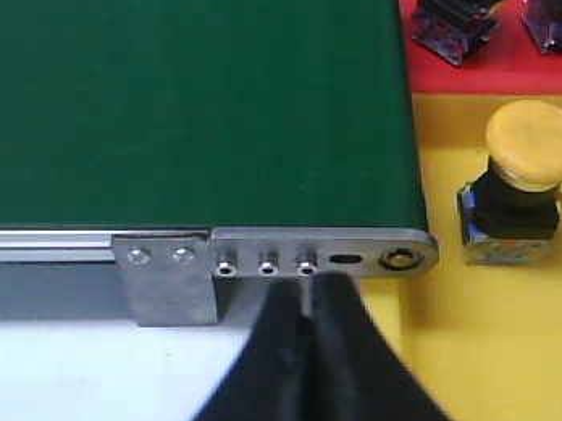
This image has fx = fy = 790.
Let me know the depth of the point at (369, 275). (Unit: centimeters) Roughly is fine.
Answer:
29
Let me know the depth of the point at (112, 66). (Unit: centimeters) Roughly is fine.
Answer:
32
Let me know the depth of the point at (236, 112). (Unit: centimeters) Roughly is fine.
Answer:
31
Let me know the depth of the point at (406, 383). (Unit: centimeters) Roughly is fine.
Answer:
8
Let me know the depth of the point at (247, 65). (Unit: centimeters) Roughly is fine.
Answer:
32
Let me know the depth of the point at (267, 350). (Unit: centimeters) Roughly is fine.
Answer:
9
